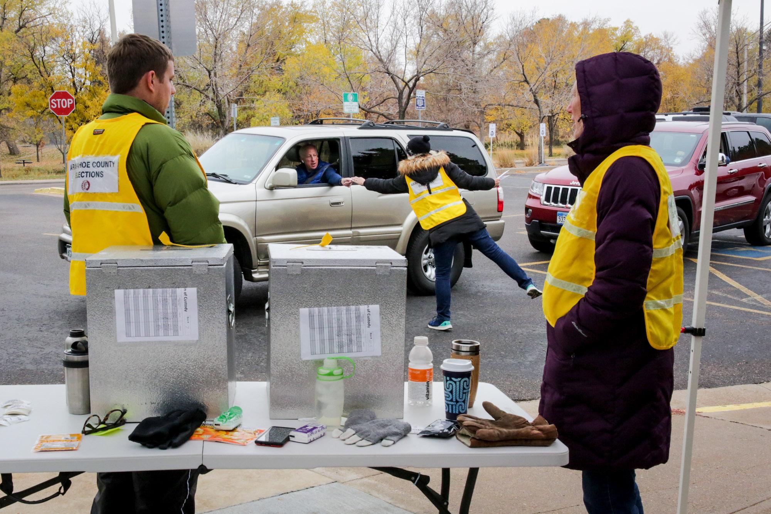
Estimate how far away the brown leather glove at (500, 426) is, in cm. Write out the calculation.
Endpoints: (456, 433), (557, 433)
Actual size ~ 33.1 cm
Size in the image = 557 - 456 = 101 px
Focal length ~ 720 px
Distance = focal length * actual size / size in the image = 720 * 33.1 / 101 = 236.0 cm
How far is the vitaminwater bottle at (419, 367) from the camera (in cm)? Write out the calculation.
Endpoints: (420, 336), (420, 405)
Actual size ~ 26.3 cm
Size in the image = 405 - 336 = 69 px
Distance = focal length * actual size / size in the image = 720 * 26.3 / 69 = 274.4 cm
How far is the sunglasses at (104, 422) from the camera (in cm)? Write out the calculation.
Endpoints: (82, 429), (125, 419)
Actual size ~ 15.0 cm
Size in the image = sqrt((125 - 82)**2 + (429 - 419)**2) = 44 px
Distance = focal length * actual size / size in the image = 720 * 15.0 / 44 = 245.5 cm
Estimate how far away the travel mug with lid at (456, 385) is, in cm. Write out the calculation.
Endpoints: (458, 358), (450, 420)
Actual size ~ 22.3 cm
Size in the image = sqrt((458 - 450)**2 + (420 - 358)**2) = 63 px
Distance = focal length * actual size / size in the image = 720 * 22.3 / 63 = 254.9 cm
